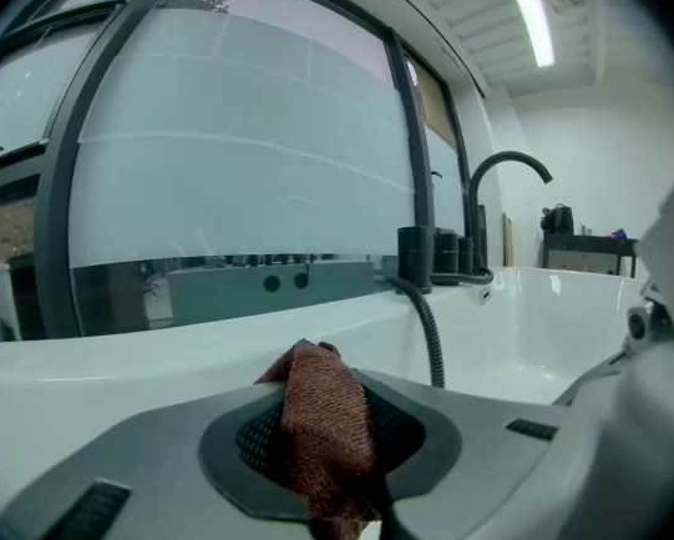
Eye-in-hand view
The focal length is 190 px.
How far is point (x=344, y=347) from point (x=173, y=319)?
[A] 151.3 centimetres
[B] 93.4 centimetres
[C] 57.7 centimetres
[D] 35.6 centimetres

[C] 57.7 centimetres

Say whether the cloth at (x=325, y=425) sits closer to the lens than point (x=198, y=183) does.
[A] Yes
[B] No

[A] Yes

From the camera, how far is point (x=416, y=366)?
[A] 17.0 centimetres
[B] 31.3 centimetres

[A] 17.0 centimetres

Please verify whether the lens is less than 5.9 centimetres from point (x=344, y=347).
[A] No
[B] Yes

[A] No

